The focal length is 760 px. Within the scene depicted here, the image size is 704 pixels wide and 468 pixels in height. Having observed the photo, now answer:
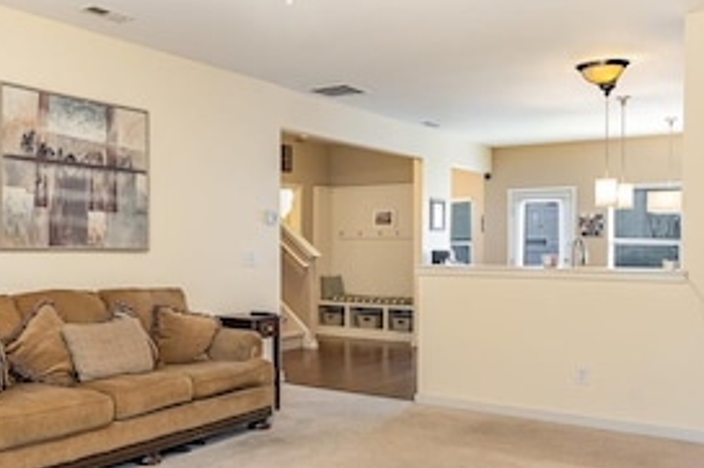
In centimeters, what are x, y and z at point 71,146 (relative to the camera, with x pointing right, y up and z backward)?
(-183, 57, -473)

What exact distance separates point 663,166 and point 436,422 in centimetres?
691

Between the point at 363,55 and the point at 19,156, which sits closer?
the point at 19,156

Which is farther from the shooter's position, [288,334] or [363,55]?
[288,334]

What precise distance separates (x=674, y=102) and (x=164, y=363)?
20.5 ft

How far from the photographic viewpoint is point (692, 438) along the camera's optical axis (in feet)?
16.4

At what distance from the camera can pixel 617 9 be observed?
16.5ft

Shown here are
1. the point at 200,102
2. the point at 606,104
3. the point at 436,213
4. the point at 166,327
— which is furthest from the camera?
the point at 436,213

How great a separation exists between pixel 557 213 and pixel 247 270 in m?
6.40

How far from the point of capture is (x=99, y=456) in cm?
363

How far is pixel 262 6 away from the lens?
457 centimetres

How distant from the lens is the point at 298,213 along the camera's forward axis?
10298 millimetres

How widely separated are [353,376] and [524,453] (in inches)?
108

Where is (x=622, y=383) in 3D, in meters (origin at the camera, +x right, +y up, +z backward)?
(1.72, -1.01, -5.25)

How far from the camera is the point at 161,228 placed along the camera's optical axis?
5.42 metres

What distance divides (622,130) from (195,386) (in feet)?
24.9

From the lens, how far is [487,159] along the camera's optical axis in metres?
11.6

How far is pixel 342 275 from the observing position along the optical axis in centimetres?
1038

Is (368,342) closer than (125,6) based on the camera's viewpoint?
No

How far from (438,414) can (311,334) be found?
12.6ft

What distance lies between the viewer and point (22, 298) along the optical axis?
166 inches

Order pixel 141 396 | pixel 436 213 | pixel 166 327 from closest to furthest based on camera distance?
pixel 141 396
pixel 166 327
pixel 436 213

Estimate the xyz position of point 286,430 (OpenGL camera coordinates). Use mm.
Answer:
(-452, -1296, -4864)
